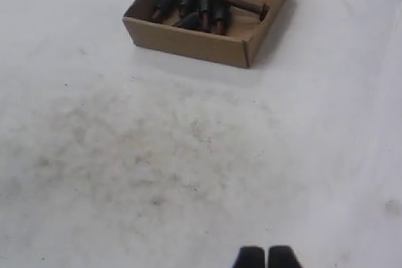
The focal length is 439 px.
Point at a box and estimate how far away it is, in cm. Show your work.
Position in the image: (190, 39)
Opposite edges: (124, 14), (277, 14)
Apparent size = 277 − 124 = 153 px
Real size ≈ 18.0 cm
Distance from the camera = focal length × real size ÷ apparent size = 439 × 18.0 ÷ 153 = 51.6 cm
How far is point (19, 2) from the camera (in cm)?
60.1
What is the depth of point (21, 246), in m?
0.388
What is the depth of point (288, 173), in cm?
41.3
